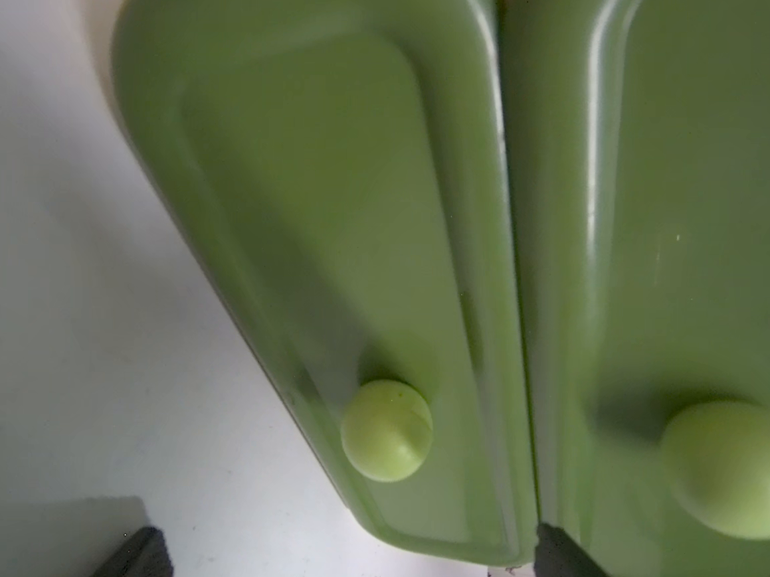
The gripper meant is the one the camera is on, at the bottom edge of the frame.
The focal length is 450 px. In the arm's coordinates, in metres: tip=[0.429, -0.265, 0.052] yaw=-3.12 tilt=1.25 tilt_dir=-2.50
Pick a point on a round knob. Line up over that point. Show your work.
Round knob: at (742, 470)
Spot straight below the gripper: (216, 524)
Gap right in the picture ≈ 0.013 m
Gap up in the picture ≈ 0.019 m
Picture right, in the arm's axes = (cos(yaw), sin(yaw)) = (cos(-3.12), sin(-3.12)) = (-1.000, -0.022)
Picture up, in the arm's axes = (-sin(yaw), cos(yaw)) = (0.022, -1.000)
Move = gap right × picture right + gap up × picture up = 0.013 × (-1.000, -0.022) + 0.019 × (0.022, -1.000) = (-0.013, -0.019) m
New position = tip + move = (0.429, -0.265) + (-0.013, -0.019) = (0.416, -0.284) m
Length of the move = √((-0.013)² + (-0.019)²) = 0.023 m
Lined up before the move (within 0.02 m)? 0.023 ≥ 0.02, so no
